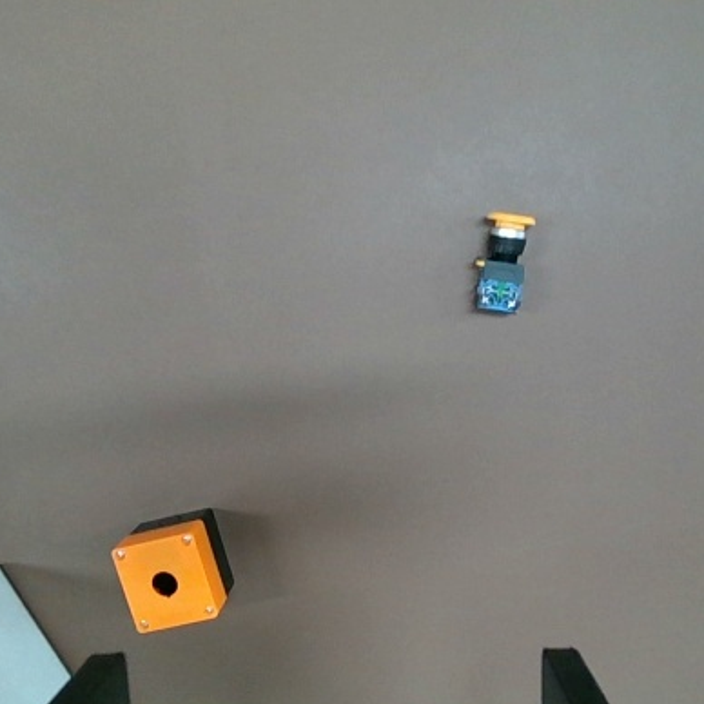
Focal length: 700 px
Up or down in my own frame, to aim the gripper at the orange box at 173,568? Down.
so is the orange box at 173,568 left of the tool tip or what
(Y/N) Y.
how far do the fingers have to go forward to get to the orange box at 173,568 About 40.2 centimetres.
